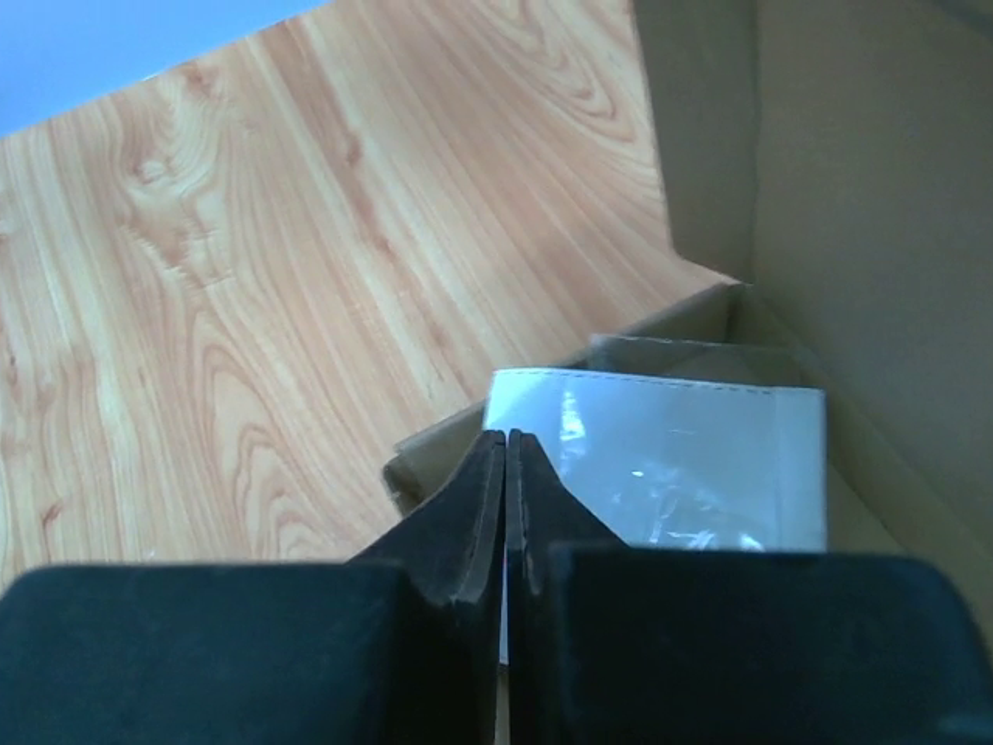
how much further forward from fingertips to the cardboard box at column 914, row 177 1.2 inches
Looking at the image, does the cardboard box sit to the right of the end effector? (yes/no) yes
